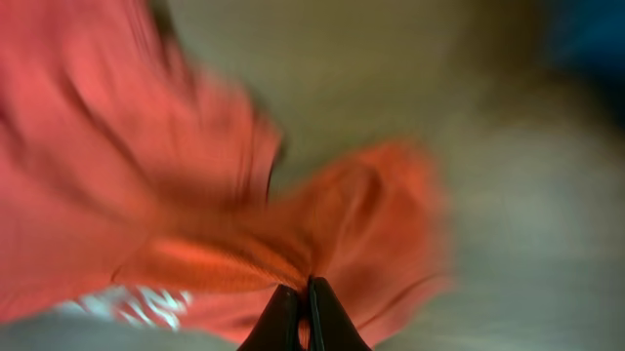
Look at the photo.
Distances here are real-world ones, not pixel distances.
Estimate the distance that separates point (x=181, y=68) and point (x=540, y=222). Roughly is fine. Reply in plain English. Between point (x=181, y=68) and point (x=540, y=222), the distance is 31 cm.
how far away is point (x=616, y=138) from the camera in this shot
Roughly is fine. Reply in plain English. Point (x=616, y=138) appears at a camera distance of 24 cm.
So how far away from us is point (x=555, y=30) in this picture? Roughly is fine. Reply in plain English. From the viewpoint of this photo, point (x=555, y=30) is 24 cm away.
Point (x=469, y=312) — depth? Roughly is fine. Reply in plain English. In this image, the depth of point (x=469, y=312) is roughly 24 cm.
